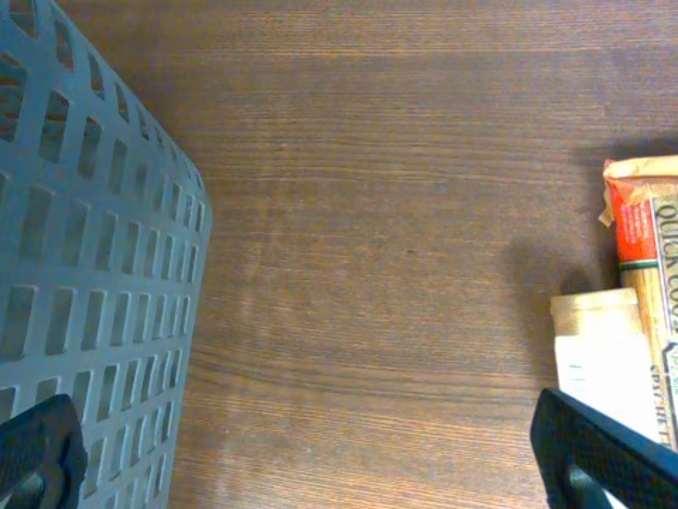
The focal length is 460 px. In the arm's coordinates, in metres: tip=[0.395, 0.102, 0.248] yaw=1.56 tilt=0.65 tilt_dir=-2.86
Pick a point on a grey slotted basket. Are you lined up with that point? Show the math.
Grey slotted basket: at (33, 299)
Going straight down, the gripper lands at: (381, 354)
Offset right in the picture ≈ -0.114 m
Offset up in the picture ≈ 0.028 m
Picture right, in the arm's axes = (cos(yaw), sin(yaw)) = (cos(1.56), sin(1.56)) = (0.011, 1.000)
Picture up, in the arm's axes = (-sin(yaw), cos(yaw)) = (-1.000, 0.011)
Move = offset right * picture right + offset up * picture up = -0.114 * (0.011, 1.000) + 0.028 * (-1.000, 0.011) = (-0.029, -0.114) m
Goal = tip + move = (0.395, 0.102) + (-0.029, -0.114) = (0.366, -0.012) m
Length of the move = sqrt((-0.029)^2 + (-0.114)^2) = 0.118 m
Lined up (within 0.02 m)? 0.118 >= 0.02, so no
